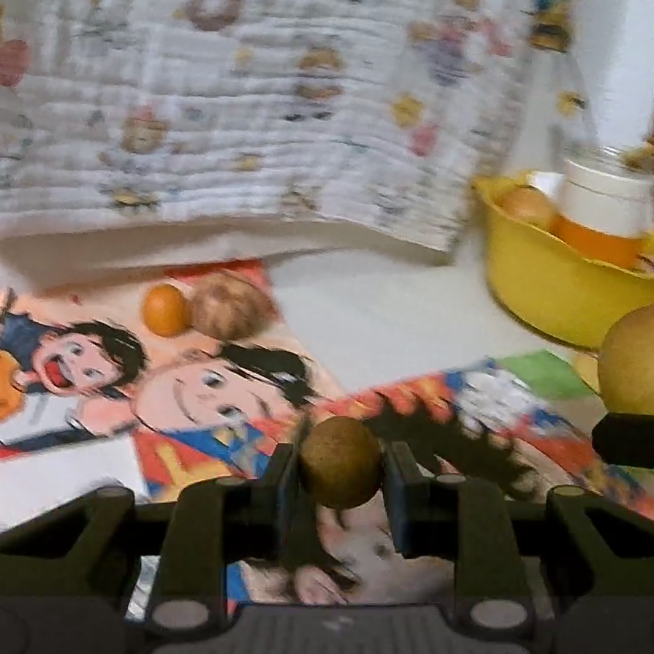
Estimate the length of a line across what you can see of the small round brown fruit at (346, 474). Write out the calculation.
True span ≈ 2.8 cm
Edges: (331, 417), (355, 506)
Span in pixels = √((355 − 331)² + (506 − 417)²) = 92 px
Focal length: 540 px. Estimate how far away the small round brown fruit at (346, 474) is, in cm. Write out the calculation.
Depth = focal length × true span ÷ span in pixels = 540 × 2.8 ÷ 92 = 16.4 cm
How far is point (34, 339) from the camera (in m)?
0.336
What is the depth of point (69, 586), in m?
0.061
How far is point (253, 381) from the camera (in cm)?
34.8
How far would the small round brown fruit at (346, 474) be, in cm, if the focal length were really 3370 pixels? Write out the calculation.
Depth = focal length × true span ÷ span in pixels = 3370 × 2.8 ÷ 92 = 102.6 cm
